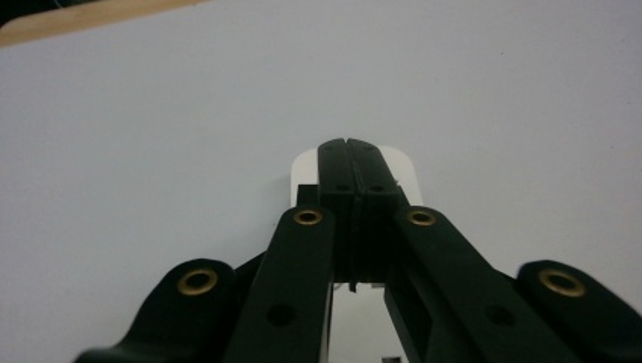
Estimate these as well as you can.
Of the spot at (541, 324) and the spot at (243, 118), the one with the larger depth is the spot at (243, 118).
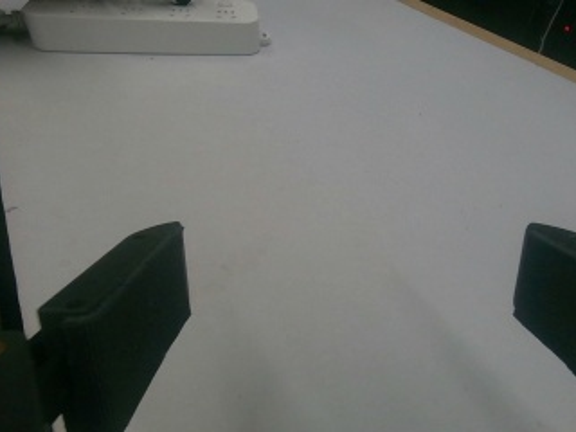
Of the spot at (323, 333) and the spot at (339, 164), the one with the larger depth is the spot at (339, 164).
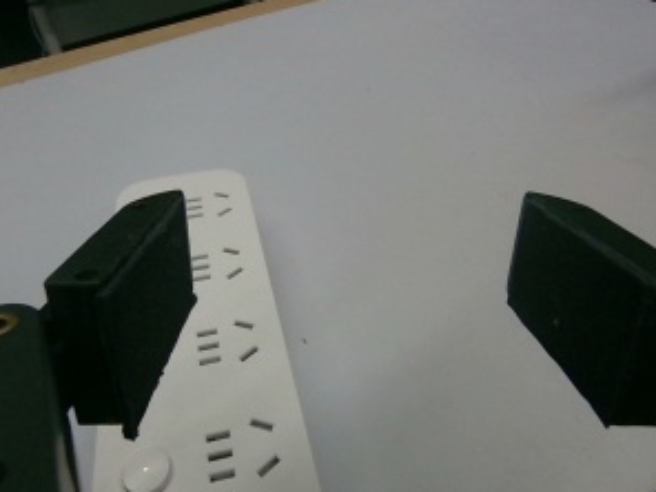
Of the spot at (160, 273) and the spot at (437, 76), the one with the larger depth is the spot at (437, 76).
